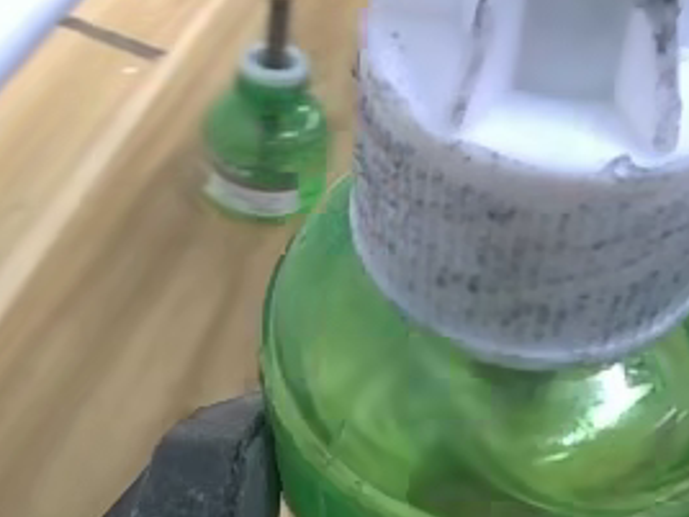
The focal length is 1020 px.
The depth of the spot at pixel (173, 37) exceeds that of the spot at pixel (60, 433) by 11.7 cm.
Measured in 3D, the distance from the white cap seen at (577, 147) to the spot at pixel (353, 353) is 2.4 cm.
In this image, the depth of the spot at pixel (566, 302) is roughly 6.1 cm.
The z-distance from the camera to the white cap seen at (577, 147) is 5.7 cm.
